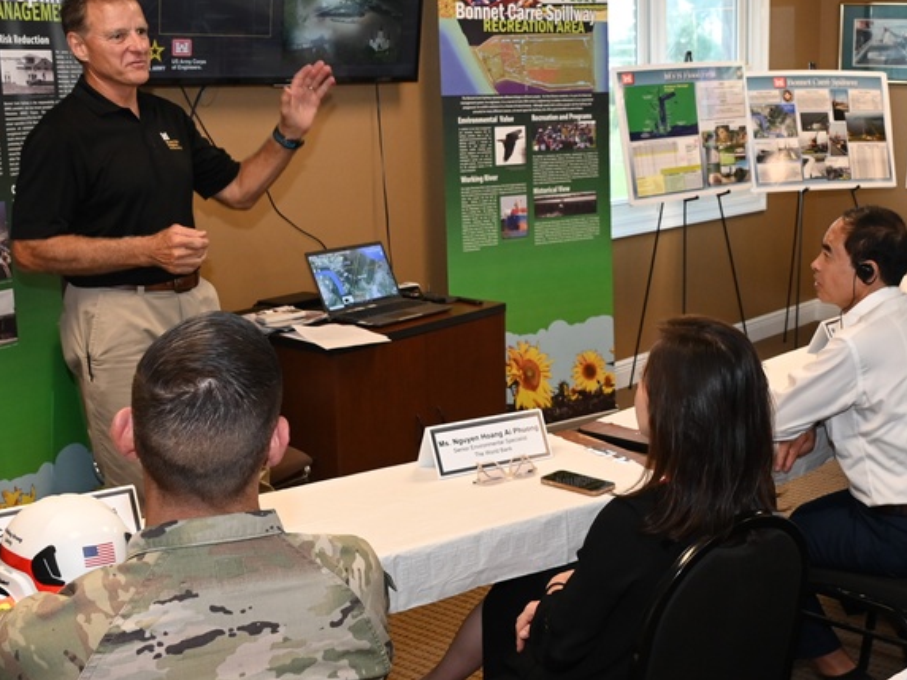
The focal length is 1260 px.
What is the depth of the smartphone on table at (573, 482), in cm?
256.1
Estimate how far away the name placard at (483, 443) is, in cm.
272.3
